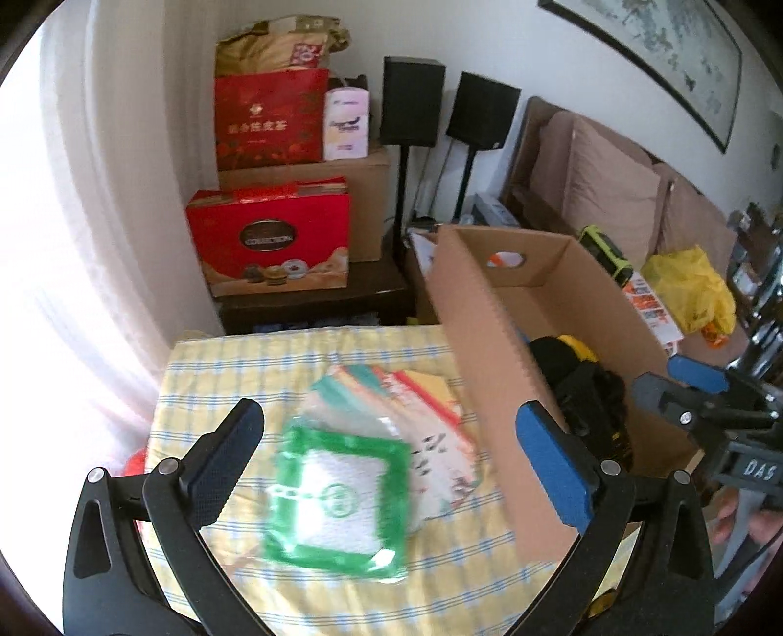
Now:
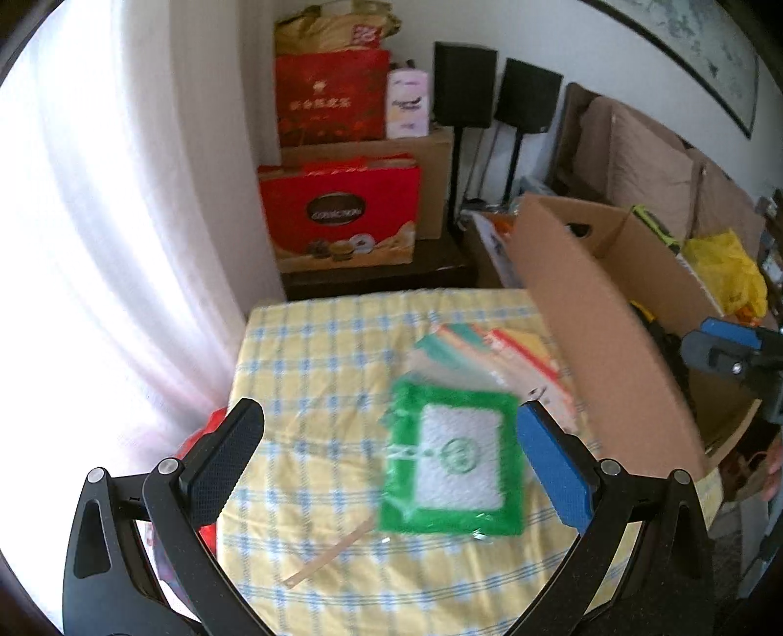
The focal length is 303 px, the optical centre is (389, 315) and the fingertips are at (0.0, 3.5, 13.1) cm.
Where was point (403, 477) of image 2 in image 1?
[286, 515]
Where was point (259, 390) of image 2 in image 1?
[174, 423]
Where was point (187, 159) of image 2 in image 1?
[113, 196]
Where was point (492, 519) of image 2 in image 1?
[369, 562]
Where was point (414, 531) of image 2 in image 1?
[295, 564]
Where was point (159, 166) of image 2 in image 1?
[86, 207]
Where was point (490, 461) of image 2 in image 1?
[369, 508]
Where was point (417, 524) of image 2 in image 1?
[297, 558]
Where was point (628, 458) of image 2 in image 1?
[529, 513]
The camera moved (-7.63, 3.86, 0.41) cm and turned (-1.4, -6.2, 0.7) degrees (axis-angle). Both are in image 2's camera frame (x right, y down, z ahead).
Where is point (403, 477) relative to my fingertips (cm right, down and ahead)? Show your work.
Match in image 1: (286, 515)
Lens distortion: too large to triangulate
Estimated depth ≈ 21.8 cm
Right of the camera ≈ 1.2 cm
Down from the camera ≈ 13.0 cm
Offset = (right, down, depth) - fingertips = (1.2, 13.0, 21.8) - (0.0, 3.5, 13.1) = (1.2, 9.5, 8.7) cm
Would the fingertips close on that exact spot? no
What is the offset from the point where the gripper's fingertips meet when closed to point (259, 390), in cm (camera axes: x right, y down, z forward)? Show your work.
Match in image 1: (174, 423)
Lens distortion: too large to triangulate
Estimated depth ≈ 28.4 cm
Right of the camera ≈ -13.3 cm
Down from the camera ≈ 7.7 cm
Offset = (right, down, depth) - fingertips = (-13.3, 7.7, 28.4) - (0.0, 3.5, 13.1) = (-13.3, 4.2, 15.3) cm
Would the fingertips close on that exact spot? no
